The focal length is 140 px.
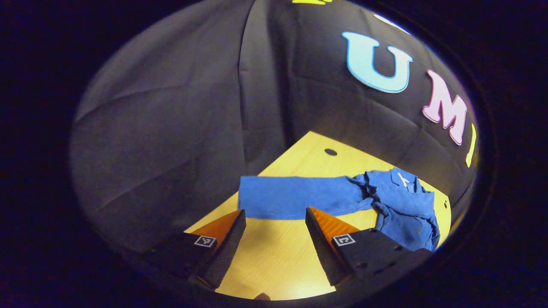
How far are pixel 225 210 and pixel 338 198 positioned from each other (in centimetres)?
27.0

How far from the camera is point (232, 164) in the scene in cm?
74.6

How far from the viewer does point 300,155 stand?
0.492 metres

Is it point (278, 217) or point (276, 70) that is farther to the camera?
point (276, 70)

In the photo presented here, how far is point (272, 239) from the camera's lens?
20.5cm

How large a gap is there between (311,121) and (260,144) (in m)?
0.345

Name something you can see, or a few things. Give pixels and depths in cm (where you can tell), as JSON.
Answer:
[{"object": "yellow worktop", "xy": [274, 261], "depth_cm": 16.4}, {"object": "blue sleeve", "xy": [295, 197], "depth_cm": 30.6}, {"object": "shirt", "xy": [402, 205]}]

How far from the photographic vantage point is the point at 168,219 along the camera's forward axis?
454 millimetres

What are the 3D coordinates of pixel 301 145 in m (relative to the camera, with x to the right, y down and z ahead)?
(0.114, -0.054, 0.560)

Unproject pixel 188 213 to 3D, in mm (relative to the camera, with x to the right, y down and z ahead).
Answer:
(-452, 338, 561)

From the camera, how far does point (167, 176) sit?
432mm

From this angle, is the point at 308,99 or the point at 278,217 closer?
the point at 278,217

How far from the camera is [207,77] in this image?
1.365 feet

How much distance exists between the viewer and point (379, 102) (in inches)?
15.66

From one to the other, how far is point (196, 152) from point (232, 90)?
36.0 centimetres

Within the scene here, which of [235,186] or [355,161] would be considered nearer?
[355,161]

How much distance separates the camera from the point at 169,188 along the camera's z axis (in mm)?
452

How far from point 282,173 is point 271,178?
0.152 feet
